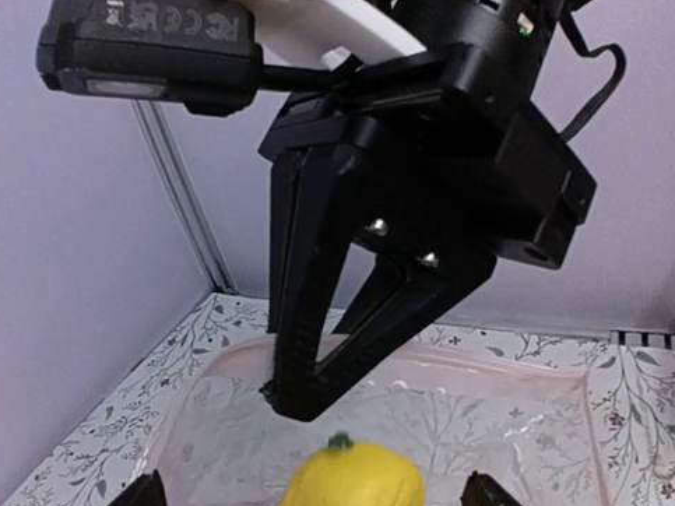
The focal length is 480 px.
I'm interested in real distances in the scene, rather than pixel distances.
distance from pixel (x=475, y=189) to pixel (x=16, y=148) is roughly 601 mm
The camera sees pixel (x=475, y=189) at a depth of 118 mm.
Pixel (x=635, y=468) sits 338 mm from the camera.
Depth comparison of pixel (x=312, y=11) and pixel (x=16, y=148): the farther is pixel (x=16, y=148).
